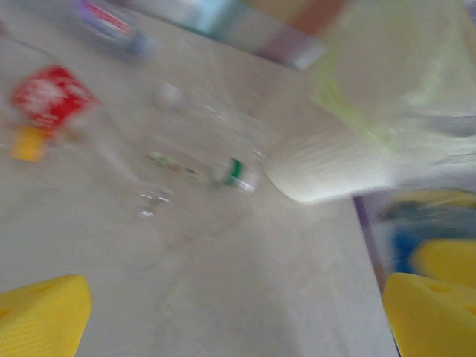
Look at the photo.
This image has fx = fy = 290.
Right or left — which way should the gripper go to back away from the red-label bottle seen at (48, 100)? Format: JSON Answer: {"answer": "right"}
Is the green-banded bottle seen at (236, 172) outside the sphere of radius 0.13 metres centered on the gripper fingertips? Format: JSON Answer: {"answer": true}
If the red-label bottle seen at (48, 100) is the reference, is the green-banded bottle seen at (236, 172) farther from the camera or closer? Format: JSON Answer: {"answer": "farther"}
Image question: is the green-banded bottle seen at (236, 172) up or down from the red-label bottle seen at (48, 100)? Format: JSON Answer: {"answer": "down"}
